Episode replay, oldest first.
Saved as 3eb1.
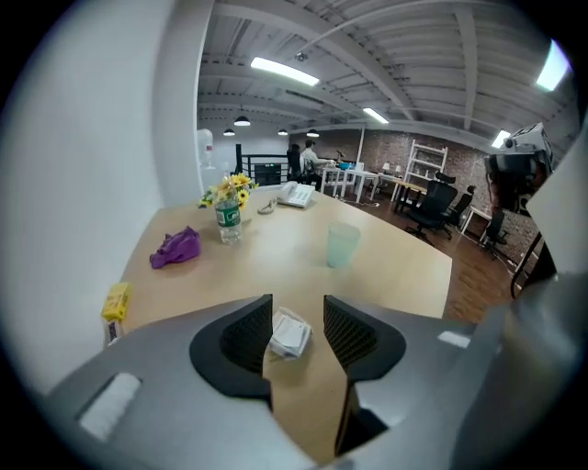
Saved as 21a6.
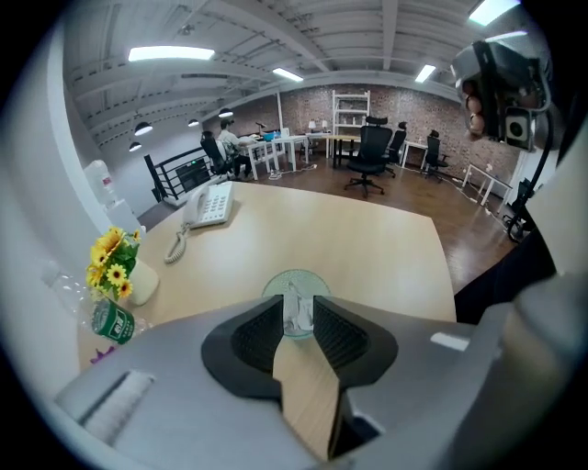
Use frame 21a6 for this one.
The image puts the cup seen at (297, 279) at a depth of sixteen centimetres.
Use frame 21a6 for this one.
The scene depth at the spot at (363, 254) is twenty-nine centimetres.
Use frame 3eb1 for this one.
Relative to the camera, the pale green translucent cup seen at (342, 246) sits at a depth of thirty centimetres.
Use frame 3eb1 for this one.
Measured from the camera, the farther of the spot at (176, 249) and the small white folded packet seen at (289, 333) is the spot at (176, 249).
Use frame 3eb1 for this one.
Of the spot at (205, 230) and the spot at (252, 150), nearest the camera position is the spot at (205, 230).
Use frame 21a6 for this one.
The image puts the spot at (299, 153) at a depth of four hundred seventeen centimetres.
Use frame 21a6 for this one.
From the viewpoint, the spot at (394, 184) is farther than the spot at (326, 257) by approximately two hundred fourteen centimetres.
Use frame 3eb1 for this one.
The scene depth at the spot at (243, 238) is forty-two centimetres.
